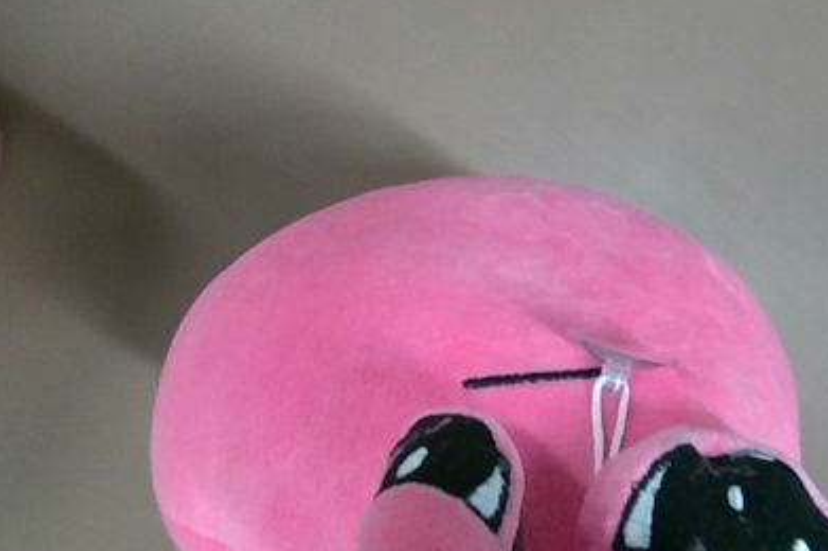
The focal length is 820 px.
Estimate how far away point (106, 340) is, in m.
0.436
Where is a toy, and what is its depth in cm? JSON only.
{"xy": [445, 363], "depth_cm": 19.7}
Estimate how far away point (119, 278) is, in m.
0.433
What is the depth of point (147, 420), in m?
0.445
